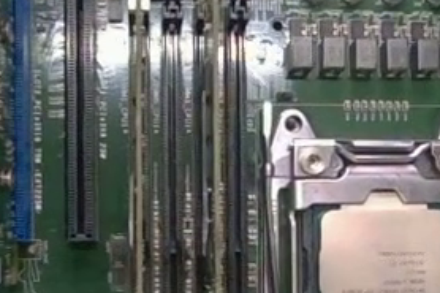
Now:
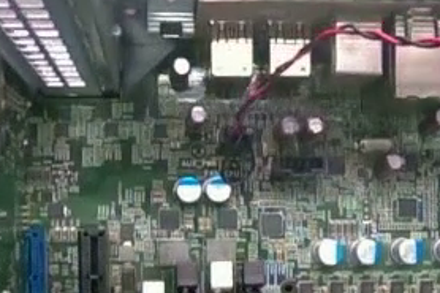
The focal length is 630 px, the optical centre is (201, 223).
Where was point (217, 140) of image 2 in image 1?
out of view
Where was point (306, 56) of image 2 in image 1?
out of view
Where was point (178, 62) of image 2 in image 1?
out of view
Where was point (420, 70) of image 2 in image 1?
out of view
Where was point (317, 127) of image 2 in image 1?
out of view
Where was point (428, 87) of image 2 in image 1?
out of view
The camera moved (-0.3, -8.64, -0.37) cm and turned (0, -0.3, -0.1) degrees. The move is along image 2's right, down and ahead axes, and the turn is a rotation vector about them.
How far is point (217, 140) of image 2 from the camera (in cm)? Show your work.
Match in image 1: out of view, so can't triangulate
Depth by eye: about 20.6 cm
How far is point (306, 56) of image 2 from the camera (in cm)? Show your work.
Match in image 1: out of view, so can't triangulate
Depth by eye: about 19.3 cm
